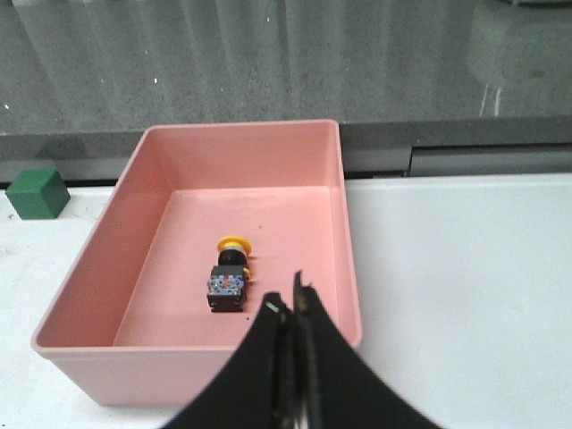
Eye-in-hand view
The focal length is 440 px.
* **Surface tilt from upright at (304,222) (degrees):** 89
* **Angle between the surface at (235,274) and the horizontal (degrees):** 2
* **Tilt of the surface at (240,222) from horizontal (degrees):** 0
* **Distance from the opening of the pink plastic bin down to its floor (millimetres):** 102
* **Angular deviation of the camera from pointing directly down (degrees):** 48
